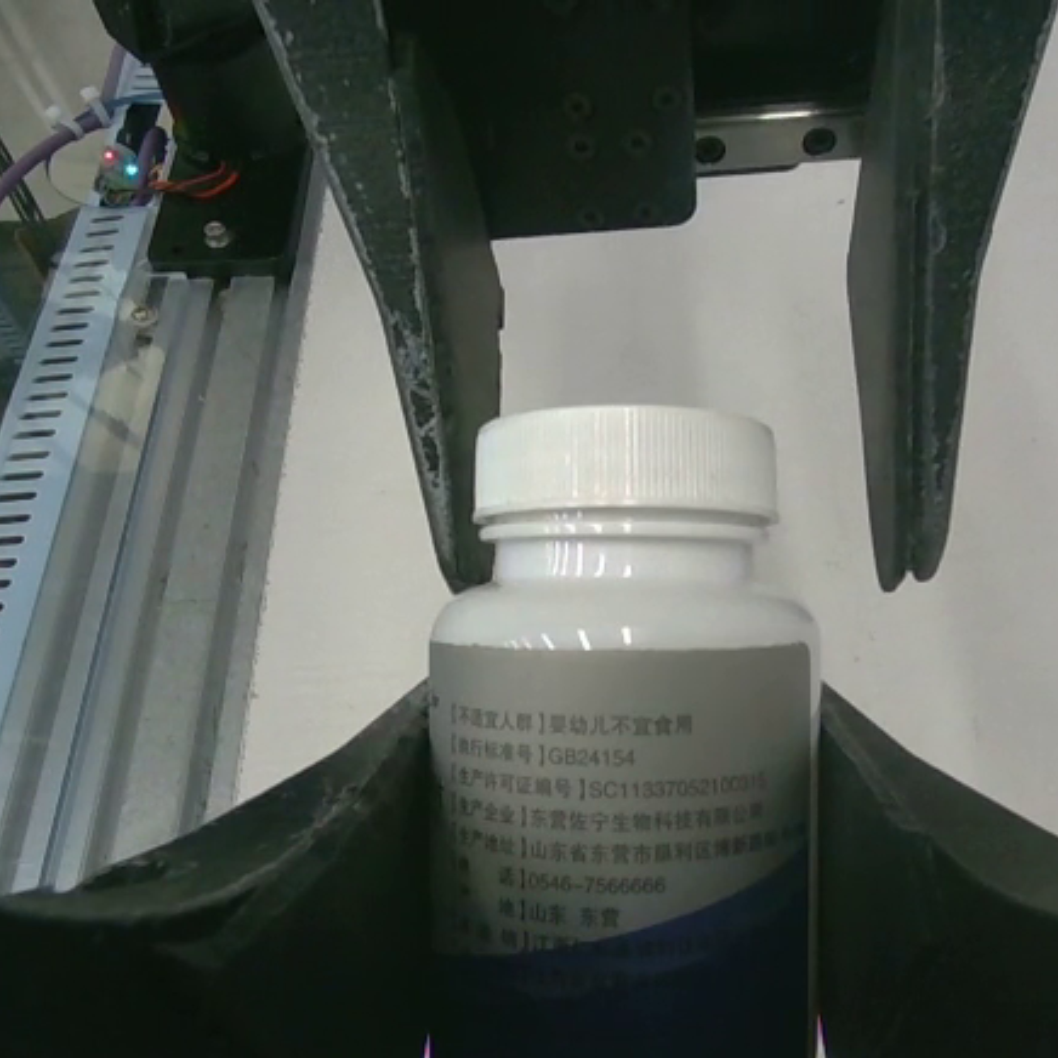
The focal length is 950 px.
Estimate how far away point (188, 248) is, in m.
0.461
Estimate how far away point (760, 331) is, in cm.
44.9
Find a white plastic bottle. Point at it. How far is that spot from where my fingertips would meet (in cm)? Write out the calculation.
Where the fingertips would meet: at (628, 701), depth ≈ 14.9 cm
White plastic bottle: at (624, 709), depth ≈ 9.9 cm
Forward = object depth - fingertip depth = 9.9 - 14.9 = -5.0 cm
Right of the fingertips ≈ 0.0 cm
Down from the fingertips ≈ -0.5 cm
Distance = √(forward² + right² + down²) = √((-5.0)² + 0.0² + (-0.5)²) = 5.0 cm
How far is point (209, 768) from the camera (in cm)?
33.4
